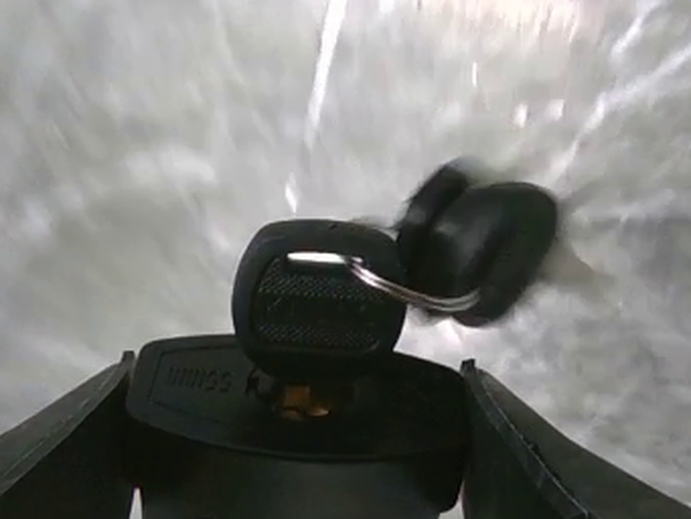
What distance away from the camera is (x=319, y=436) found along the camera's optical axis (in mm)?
129

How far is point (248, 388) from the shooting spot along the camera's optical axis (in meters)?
0.14

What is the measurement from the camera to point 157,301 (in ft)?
1.05

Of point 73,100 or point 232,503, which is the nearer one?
point 232,503

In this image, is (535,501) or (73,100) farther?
(73,100)

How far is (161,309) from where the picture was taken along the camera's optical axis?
1.050 feet

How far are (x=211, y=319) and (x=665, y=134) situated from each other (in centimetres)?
17.5

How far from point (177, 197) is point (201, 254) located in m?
0.02

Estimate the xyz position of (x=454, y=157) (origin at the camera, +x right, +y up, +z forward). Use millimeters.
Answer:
(35, 33, 261)

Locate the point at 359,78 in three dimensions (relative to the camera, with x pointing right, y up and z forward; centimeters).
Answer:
(0.5, 6.0, 26.9)

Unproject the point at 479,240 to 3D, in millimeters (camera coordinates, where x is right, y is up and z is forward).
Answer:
(41, 6, 249)

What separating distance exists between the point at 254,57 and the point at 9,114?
12.0 cm

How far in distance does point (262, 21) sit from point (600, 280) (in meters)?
0.14

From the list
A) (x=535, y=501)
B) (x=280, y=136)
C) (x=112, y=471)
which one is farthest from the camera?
(x=280, y=136)

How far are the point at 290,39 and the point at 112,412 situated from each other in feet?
0.60

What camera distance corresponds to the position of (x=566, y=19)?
24.0cm

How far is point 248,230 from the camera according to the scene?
0.30 m

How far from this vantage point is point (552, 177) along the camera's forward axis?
251mm

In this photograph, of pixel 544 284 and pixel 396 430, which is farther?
pixel 544 284

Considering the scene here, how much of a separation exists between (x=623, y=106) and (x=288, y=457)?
6.50 inches

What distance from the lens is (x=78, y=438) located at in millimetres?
107

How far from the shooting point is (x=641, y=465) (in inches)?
10.13

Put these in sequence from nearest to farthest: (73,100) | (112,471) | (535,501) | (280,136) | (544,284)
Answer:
(535,501) → (112,471) → (544,284) → (280,136) → (73,100)
